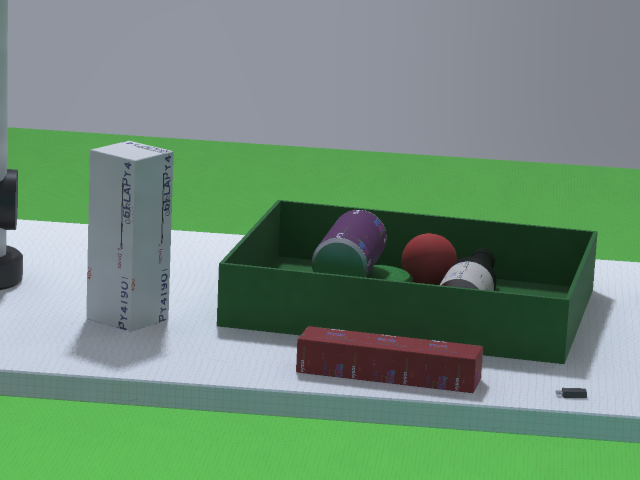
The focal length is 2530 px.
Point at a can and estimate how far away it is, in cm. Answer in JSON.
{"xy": [351, 245], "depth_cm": 290.0}
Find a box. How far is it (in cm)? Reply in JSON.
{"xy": [129, 235], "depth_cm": 283.4}
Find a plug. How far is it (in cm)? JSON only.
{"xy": [572, 393], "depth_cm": 271.0}
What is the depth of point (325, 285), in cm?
285.6
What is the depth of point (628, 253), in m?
6.716
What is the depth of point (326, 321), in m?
2.867
